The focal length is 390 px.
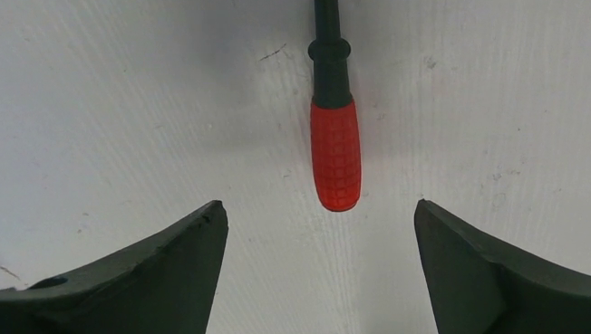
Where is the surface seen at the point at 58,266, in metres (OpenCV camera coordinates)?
(-0.150, 0.063, 0.259)

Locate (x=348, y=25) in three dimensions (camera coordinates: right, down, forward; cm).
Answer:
(2.1, -5.6, 15.2)

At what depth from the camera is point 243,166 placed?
0.20 meters

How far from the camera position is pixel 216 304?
0.28m

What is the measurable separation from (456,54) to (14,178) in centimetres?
22.5

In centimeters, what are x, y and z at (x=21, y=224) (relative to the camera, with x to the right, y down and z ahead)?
(-15.6, 3.2, 23.5)

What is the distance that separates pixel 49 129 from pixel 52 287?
143 mm

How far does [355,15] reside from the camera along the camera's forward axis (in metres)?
0.15

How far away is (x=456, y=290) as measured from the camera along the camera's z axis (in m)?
0.10

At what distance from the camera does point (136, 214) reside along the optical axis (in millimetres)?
227

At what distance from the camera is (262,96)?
17.5 cm

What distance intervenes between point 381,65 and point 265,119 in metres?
0.06

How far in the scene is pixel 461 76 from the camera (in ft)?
0.53

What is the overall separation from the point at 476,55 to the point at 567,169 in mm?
90

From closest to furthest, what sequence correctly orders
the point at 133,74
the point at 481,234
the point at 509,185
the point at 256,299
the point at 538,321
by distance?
the point at 538,321 → the point at 481,234 → the point at 133,74 → the point at 509,185 → the point at 256,299

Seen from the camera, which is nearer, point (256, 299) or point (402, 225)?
point (402, 225)

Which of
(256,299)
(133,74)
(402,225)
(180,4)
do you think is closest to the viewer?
(180,4)

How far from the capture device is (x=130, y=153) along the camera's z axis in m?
0.20

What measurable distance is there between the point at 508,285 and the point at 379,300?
217 mm

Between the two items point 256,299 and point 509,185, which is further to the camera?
point 256,299

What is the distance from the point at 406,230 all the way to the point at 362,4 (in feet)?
0.44

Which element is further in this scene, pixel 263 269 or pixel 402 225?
pixel 263 269

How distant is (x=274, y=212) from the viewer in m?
0.22
